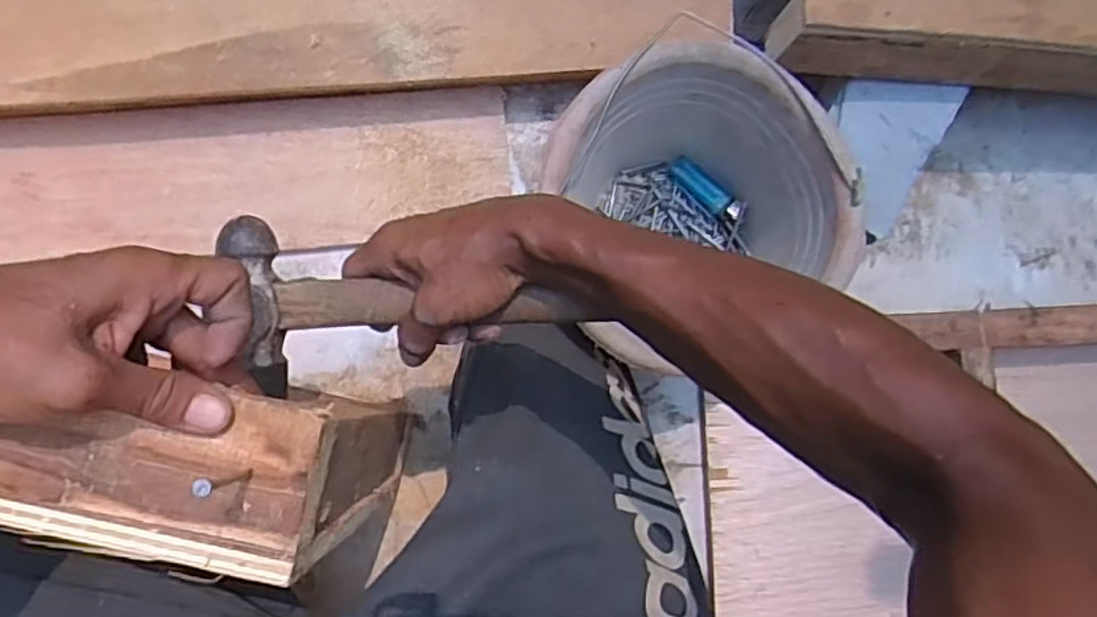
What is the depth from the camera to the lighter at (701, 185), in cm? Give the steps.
Edge pixels: (671, 161), (739, 220)
Physical size across the line of sight ≈ 8.7 cm
Apparent size = √((739 − 671)² + (220 − 161)²) = 90 px
Focal length ≈ 740 px
Distance from the camera = focal length × physical size ÷ apparent size = 740 × 8.7 ÷ 90 = 71.5 cm
